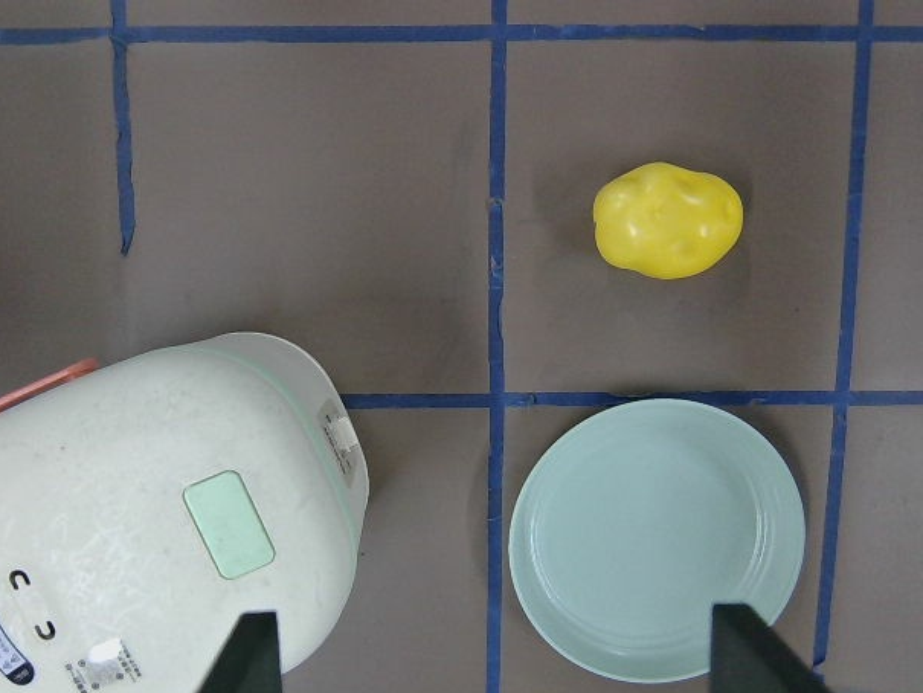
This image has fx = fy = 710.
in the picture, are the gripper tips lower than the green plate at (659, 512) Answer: yes
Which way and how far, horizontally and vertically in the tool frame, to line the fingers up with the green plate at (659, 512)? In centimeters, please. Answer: right: 14.3cm, down: 7.6cm
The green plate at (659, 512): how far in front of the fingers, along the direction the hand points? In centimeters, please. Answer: roughly 33.1cm
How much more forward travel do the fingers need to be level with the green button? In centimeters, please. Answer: roughly 14.3cm
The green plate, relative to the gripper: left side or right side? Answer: right
